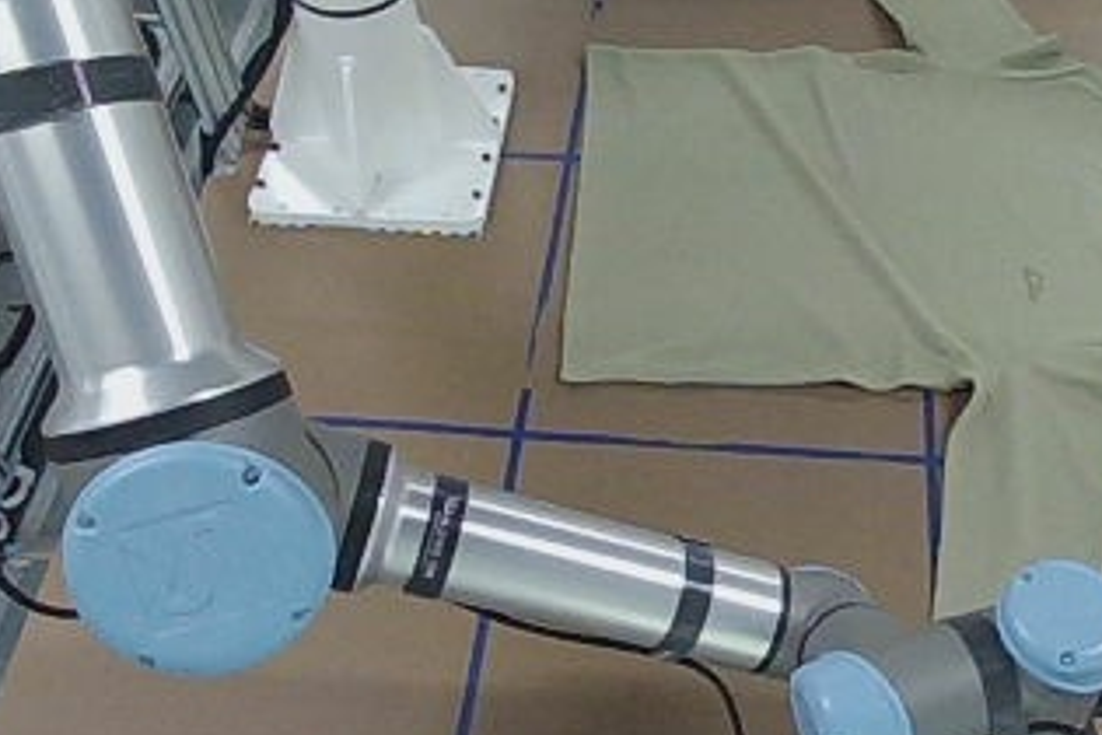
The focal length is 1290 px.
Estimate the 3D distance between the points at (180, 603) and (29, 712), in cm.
59.9
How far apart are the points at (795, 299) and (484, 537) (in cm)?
65.3
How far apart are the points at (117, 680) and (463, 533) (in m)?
0.499
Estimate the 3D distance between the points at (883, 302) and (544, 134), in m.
0.459
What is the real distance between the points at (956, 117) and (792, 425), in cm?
50.0
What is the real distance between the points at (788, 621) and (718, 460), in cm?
41.3
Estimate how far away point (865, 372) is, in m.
1.295
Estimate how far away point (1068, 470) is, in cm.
122.6
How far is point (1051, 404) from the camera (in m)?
1.271
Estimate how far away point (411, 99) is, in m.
1.379
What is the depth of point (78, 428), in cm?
58.4
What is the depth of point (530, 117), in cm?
152.2
